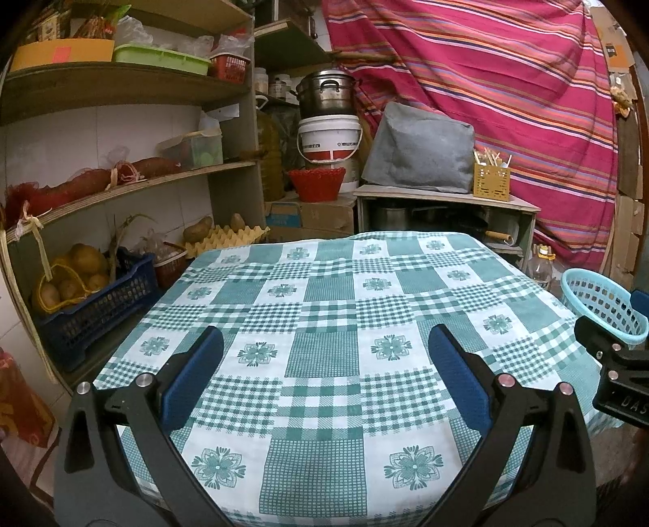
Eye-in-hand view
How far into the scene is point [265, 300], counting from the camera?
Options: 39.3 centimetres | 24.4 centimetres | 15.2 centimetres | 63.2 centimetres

39.3 centimetres

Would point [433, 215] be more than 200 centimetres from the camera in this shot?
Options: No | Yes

No

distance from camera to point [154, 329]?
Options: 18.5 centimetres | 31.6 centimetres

31.6 centimetres

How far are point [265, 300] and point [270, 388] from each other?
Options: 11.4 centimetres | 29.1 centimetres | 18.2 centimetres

18.2 centimetres

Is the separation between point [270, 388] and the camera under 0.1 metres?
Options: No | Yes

No

